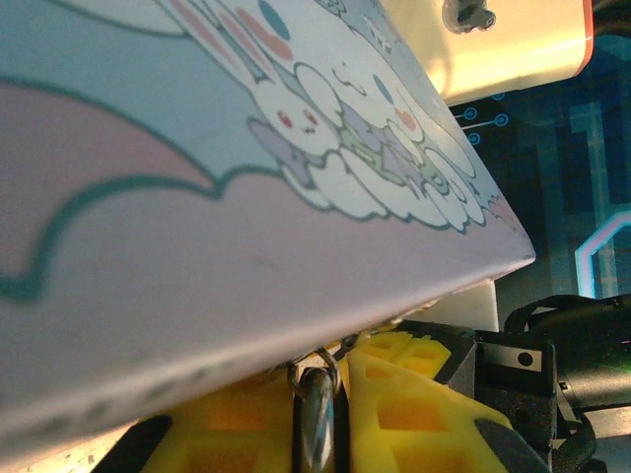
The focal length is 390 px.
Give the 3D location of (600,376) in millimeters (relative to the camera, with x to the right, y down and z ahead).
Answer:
(152, 75, 202)

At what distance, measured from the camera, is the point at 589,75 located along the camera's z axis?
19.03 inches

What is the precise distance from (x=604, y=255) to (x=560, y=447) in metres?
0.390

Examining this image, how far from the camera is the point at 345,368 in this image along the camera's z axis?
8.1 cm

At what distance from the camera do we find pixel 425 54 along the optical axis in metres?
0.352

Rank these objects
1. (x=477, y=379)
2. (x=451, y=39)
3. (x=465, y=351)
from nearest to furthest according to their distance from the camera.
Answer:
(x=465, y=351)
(x=477, y=379)
(x=451, y=39)

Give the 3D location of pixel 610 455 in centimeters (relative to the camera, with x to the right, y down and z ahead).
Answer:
(17.3, 12.9, 22.3)

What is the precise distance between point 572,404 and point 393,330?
0.390 ft

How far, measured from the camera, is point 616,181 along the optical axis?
487 millimetres

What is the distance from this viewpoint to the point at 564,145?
1.663 ft

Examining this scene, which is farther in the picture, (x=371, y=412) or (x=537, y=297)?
(x=537, y=297)

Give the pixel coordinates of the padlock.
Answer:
(317, 425)

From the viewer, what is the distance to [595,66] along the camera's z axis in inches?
18.87

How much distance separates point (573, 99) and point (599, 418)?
1.435 ft

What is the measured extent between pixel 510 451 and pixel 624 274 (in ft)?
1.913

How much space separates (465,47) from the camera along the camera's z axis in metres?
0.336

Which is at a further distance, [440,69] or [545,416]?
[440,69]

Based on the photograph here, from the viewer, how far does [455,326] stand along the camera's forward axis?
0.614 feet
